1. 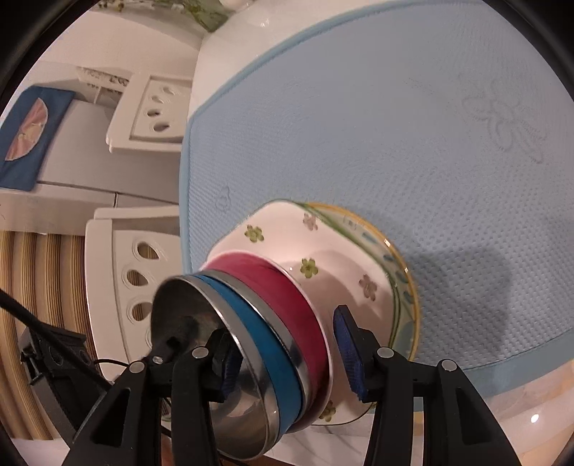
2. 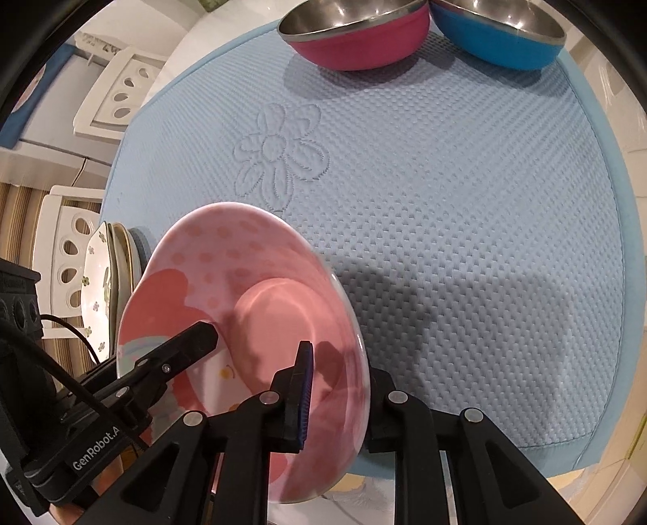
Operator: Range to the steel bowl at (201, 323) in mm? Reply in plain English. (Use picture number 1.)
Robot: Depth: 131 mm.
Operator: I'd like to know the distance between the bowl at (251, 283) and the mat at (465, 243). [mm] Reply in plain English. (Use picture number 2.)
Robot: Approximately 129 mm.
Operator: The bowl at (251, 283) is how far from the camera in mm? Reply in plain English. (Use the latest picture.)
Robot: I'd estimate 152 mm.
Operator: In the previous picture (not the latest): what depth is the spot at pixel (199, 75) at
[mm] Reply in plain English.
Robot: 386 mm, roughly.
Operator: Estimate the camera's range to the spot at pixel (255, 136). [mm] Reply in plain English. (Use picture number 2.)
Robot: 174 mm or so.
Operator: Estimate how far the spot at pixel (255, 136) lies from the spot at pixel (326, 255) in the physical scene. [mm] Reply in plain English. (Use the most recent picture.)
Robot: roughly 123 mm
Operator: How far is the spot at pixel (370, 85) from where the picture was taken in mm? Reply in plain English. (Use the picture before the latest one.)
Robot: That's 162 mm.
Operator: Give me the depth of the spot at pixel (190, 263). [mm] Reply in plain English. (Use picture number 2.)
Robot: Depth: 124 mm.
